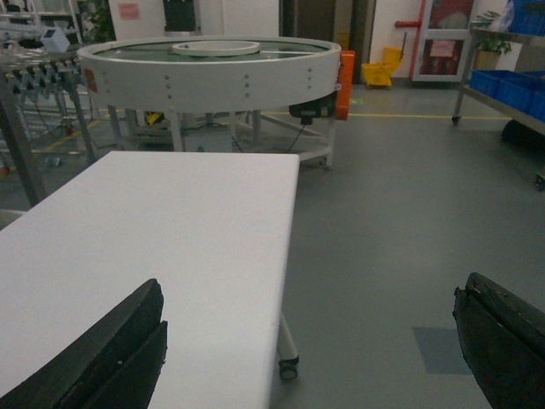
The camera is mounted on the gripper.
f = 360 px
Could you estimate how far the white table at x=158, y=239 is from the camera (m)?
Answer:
Somewhere near 0.585 m.
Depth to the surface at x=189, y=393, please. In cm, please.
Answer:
Roughly 34.0 cm.
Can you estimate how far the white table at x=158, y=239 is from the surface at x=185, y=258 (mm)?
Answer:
That's roughly 77 mm.
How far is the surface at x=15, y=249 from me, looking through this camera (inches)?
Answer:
22.3 in, roughly.
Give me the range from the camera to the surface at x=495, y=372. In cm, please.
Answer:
Maybe 8.2 cm.
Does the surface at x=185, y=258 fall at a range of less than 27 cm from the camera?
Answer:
no
